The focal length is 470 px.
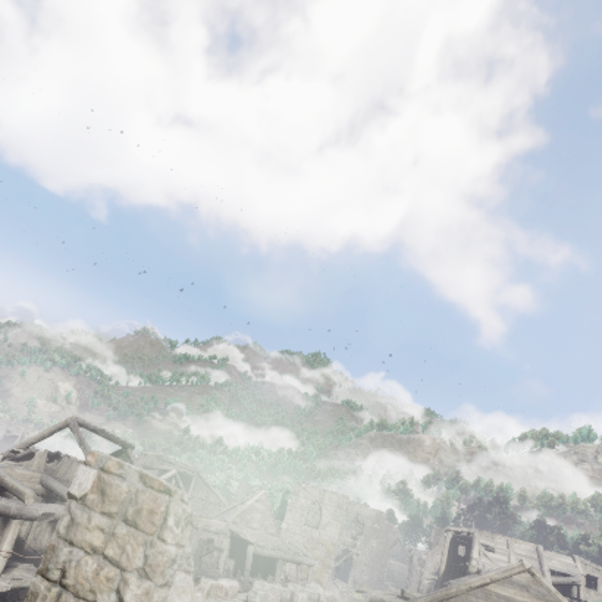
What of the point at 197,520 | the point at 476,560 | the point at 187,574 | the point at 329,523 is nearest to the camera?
the point at 187,574

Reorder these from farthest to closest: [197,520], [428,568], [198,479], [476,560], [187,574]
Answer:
[428,568] > [198,479] > [476,560] > [197,520] > [187,574]

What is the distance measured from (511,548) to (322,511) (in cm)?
1899

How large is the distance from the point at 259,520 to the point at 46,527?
66.2 ft

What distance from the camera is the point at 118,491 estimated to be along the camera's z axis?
436 centimetres

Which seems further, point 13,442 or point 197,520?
point 13,442

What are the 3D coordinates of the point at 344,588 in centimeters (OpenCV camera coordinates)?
(545, 3822, 5882)

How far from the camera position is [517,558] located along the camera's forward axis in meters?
35.1

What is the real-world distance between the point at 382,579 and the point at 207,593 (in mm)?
69245

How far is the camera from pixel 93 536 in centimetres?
418

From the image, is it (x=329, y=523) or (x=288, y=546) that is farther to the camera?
(x=329, y=523)

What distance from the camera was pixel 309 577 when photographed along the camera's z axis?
37.1 metres

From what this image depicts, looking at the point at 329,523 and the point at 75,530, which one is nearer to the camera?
the point at 75,530

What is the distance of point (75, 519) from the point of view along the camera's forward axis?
431cm

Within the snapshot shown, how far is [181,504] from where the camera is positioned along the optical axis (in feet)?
13.6

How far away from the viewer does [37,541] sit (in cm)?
1699

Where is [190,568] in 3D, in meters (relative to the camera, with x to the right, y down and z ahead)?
(-1.06, 2.57, 4.16)

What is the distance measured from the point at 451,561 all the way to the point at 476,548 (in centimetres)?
796

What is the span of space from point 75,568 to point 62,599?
0.26m

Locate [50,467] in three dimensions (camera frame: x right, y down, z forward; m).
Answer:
(-11.18, 7.60, 19.53)

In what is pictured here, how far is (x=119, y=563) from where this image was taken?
400cm

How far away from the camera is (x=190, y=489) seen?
173 ft

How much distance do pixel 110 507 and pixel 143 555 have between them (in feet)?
1.95
